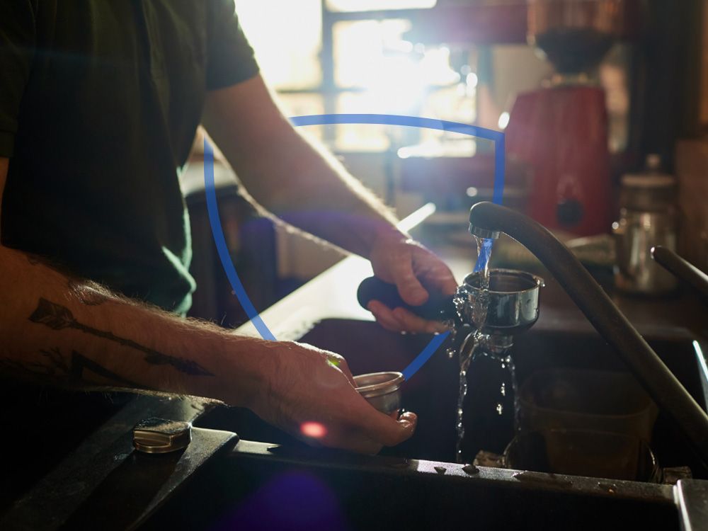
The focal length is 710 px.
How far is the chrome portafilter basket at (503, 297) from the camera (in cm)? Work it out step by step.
Opposite edges: (456, 307), (539, 307)
Physical size ≈ 8.5 cm
Size in the image = 539 - 456 = 83 px
Distance from the camera = focal length × physical size / size in the image = 710 × 8.5 / 83 = 72.7 cm
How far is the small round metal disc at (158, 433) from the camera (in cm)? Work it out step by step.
Opposite edges: (132, 435), (191, 435)
Physical size ≈ 5.3 cm
Size in the image = 191 - 132 = 59 px
Distance from the camera = focal length × physical size / size in the image = 710 × 5.3 / 59 = 63.8 cm
